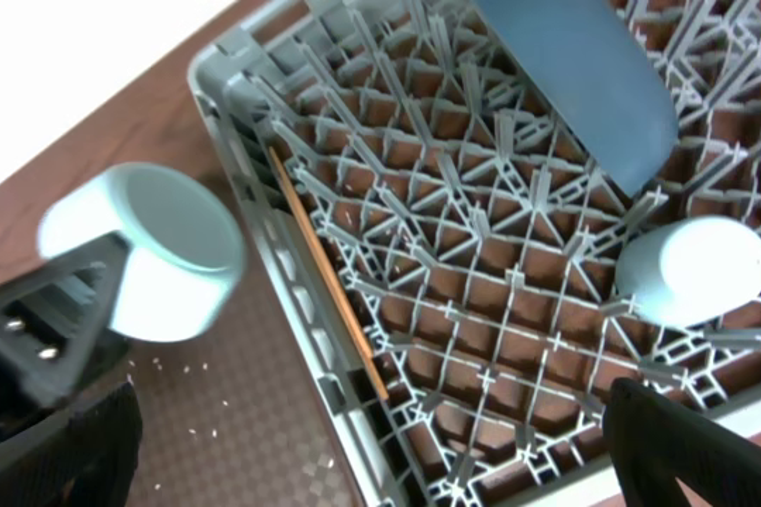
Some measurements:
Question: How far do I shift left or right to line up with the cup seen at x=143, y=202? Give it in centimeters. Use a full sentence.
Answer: Measured left/right from the fingertips, the cup seen at x=143, y=202 sits 13.0 cm left.

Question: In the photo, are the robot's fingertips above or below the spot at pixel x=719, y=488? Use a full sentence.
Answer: The robot's fingertips appear above the spot at pixel x=719, y=488 in the photo.

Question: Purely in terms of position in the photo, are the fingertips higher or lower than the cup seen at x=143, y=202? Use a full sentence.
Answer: The fingertips are lower in the photo.

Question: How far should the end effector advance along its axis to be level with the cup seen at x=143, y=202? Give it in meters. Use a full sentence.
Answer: Counting only the direction the gripper points, the cup seen at x=143, y=202 is ahead of the jaw tips by 0.171 m.

